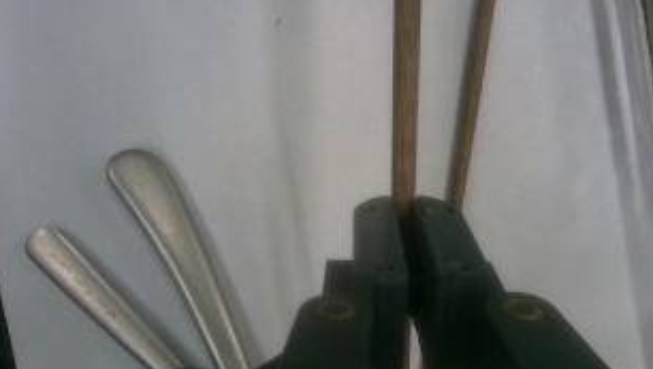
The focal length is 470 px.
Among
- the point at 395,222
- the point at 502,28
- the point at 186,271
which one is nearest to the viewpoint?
the point at 395,222

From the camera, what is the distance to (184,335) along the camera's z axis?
0.166 metres

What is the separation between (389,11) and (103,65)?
4.11 inches

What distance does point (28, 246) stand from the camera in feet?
0.522

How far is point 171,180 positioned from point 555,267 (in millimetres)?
154

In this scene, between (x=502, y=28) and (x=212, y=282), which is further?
(x=502, y=28)

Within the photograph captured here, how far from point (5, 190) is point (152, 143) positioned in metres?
0.049

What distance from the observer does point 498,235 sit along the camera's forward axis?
0.182 meters

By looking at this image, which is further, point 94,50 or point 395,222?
point 94,50

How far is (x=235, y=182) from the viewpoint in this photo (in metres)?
0.171

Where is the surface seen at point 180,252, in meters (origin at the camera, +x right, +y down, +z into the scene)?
(-0.050, 0.024, 0.162)

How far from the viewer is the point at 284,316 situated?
0.171 m

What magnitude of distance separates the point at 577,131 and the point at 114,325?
0.191 metres

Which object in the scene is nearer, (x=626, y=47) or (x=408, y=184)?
(x=408, y=184)

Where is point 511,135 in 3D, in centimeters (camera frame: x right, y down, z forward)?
(7.5, -2.0, 18.3)

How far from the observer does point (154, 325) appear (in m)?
0.165

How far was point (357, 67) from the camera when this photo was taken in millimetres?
177

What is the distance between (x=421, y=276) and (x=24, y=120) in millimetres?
148

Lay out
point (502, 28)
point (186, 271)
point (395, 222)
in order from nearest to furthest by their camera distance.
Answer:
point (395, 222) → point (186, 271) → point (502, 28)

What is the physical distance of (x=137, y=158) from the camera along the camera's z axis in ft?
0.528

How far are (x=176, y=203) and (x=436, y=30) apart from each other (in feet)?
0.384

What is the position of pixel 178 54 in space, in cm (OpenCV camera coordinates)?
(-5.2, -4.6, 17.0)

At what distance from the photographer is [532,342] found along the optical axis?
0.192ft
